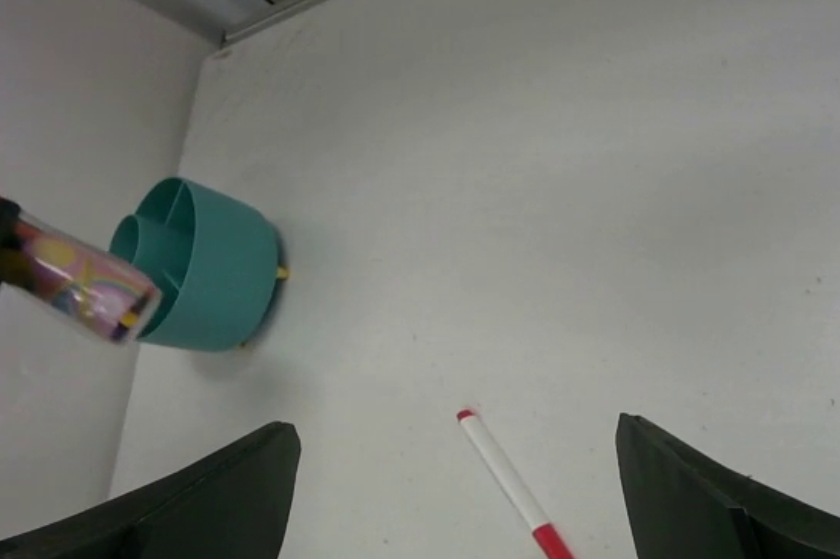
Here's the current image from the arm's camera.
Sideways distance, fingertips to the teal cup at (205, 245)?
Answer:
21.2 cm left
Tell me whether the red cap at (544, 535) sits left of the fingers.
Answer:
no
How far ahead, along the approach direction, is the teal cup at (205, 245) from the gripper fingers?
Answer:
29.9 cm
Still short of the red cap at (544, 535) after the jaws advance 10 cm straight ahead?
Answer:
no
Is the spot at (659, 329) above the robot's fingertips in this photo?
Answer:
yes
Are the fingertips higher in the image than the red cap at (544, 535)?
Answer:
yes
